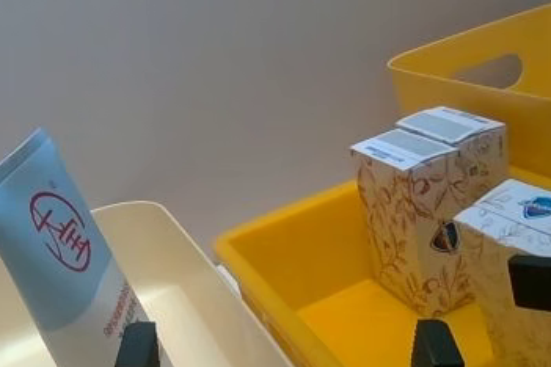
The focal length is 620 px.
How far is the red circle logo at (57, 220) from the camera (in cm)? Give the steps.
Real span ≈ 3.7 cm
Edge pixels: (42, 192), (84, 269)
Span in the image = √((84 − 42)² + (269 − 192)²) = 88 px
Distance = focal length × real span ÷ span in the image = 620 × 3.7 ÷ 88 = 26.1 cm
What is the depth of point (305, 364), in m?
0.26
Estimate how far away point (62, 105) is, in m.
0.44
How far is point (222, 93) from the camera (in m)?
0.48
